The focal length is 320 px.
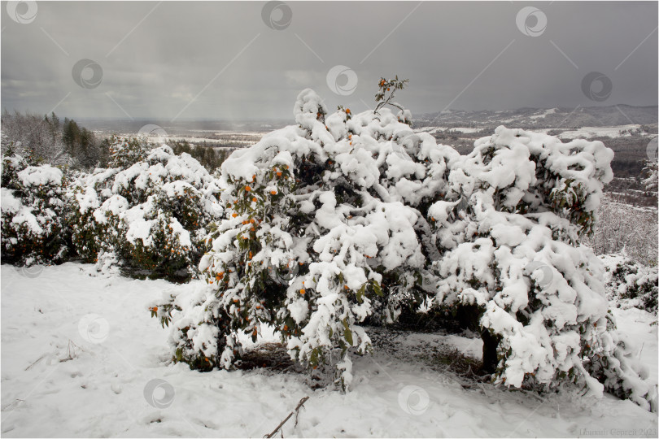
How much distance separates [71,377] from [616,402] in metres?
7.54

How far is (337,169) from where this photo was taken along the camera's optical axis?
4824 millimetres

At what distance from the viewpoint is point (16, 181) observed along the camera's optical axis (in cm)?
937

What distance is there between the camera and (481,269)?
13.8ft

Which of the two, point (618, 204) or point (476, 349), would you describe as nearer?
point (476, 349)

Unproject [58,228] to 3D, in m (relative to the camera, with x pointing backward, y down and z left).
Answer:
(-9.79, 0.26, 8.21)

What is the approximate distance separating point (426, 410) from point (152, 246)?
791 cm

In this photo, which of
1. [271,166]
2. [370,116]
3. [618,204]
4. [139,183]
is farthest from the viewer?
[618,204]

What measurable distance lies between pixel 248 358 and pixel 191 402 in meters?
1.69

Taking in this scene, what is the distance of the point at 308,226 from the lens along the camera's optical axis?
4.73m

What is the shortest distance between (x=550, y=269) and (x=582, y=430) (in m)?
2.09

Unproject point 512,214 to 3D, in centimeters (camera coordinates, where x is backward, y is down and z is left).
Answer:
(-470, -8, -266)

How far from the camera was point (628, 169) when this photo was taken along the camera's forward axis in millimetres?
39500

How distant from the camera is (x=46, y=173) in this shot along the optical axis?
9.59 meters

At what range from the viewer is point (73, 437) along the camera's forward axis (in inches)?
128

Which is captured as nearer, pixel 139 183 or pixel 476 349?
pixel 476 349

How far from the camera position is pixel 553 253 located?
4.12 meters

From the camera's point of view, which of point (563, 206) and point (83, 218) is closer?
point (563, 206)

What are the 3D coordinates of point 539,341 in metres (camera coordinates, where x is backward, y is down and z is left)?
(-3.90, 1.48, -2.54)

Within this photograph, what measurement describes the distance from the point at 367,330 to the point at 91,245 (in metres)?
8.71

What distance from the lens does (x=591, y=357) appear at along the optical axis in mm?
4902

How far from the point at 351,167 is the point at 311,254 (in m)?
1.36

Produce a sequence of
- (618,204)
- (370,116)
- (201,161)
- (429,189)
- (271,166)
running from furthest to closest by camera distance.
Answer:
(201,161), (618,204), (370,116), (429,189), (271,166)
